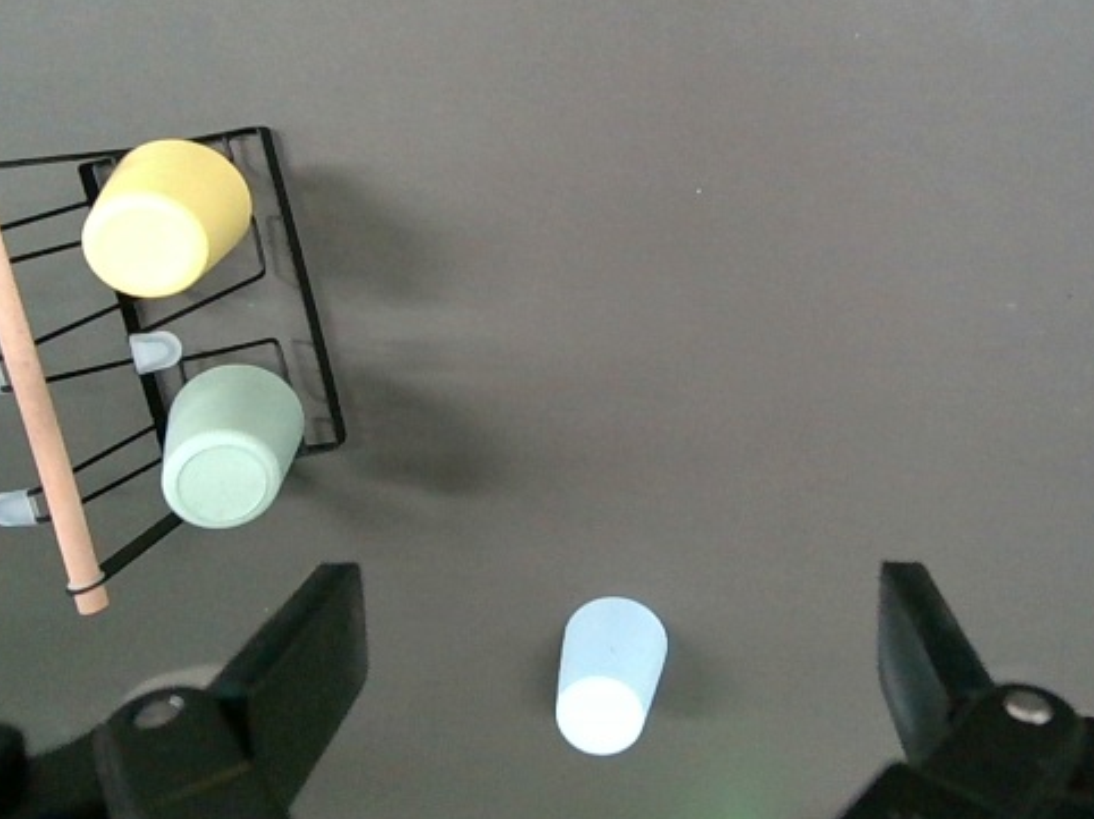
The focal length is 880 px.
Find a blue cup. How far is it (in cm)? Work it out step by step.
Pixel: (611, 672)
Opposite edges: (597, 753), (623, 597)
Size in pixels = √((623 − 597)² + (753 − 597)²) = 158 px
True size ≈ 10.4 cm
Distance = focal length × true size / size in pixels = 880 × 10.4 / 158 = 57.9 cm
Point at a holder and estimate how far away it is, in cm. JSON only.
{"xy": [293, 305], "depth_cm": 60.3}
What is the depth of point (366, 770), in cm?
67.4
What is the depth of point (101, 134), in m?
0.588
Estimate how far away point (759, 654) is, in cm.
63.4
